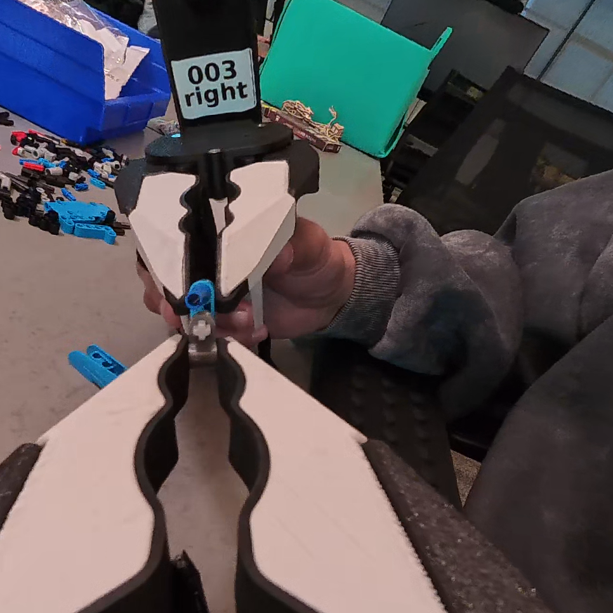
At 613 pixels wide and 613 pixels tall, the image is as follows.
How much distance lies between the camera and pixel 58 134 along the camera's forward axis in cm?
55.1

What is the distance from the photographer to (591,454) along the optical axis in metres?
0.328

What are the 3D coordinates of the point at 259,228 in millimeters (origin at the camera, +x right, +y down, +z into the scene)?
(-18, -25, 186)

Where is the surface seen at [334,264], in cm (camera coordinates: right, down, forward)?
(1.3, -2.1, 31.9)

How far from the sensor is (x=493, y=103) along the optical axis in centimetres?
156.8

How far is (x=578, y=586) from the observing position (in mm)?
285

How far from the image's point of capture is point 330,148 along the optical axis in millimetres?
1290

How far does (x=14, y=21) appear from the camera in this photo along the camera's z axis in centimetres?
50.5

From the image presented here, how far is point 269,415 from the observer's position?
10.0 centimetres

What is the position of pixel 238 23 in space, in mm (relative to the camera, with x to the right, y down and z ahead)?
(-35, -125, 254)

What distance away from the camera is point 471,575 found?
0.232 feet

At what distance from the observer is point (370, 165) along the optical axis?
140.9 cm
